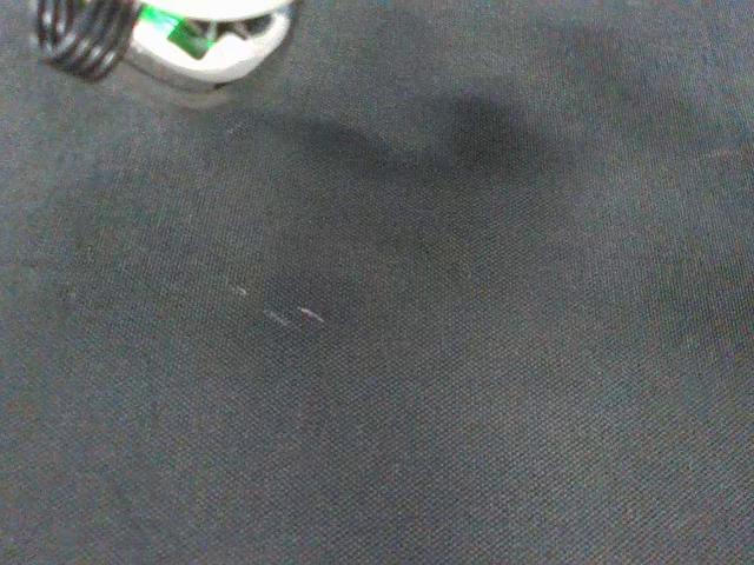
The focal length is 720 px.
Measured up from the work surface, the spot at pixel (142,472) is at zero centimetres.
